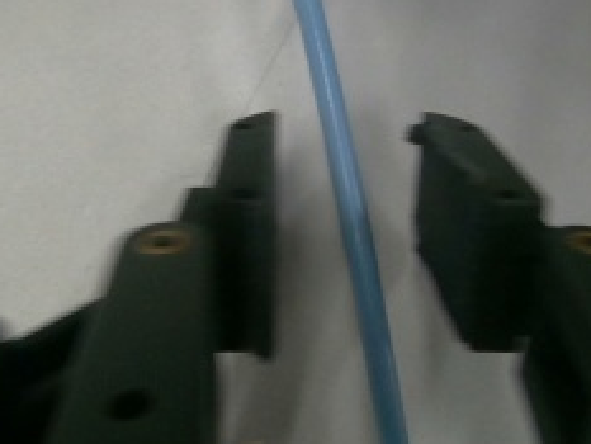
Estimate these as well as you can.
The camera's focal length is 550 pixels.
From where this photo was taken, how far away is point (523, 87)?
122 millimeters
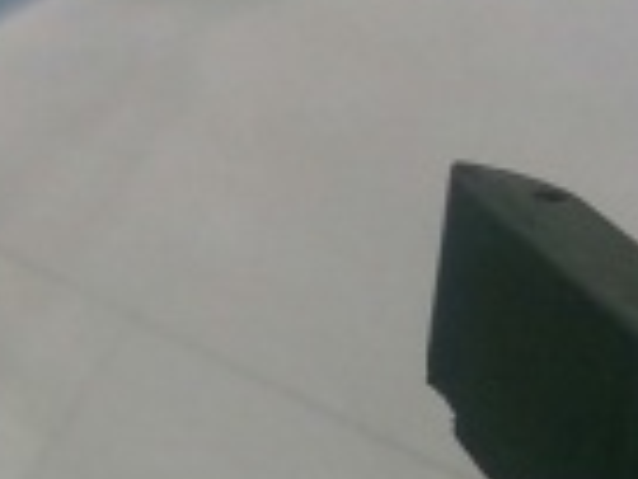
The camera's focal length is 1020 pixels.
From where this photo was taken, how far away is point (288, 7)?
246 millimeters
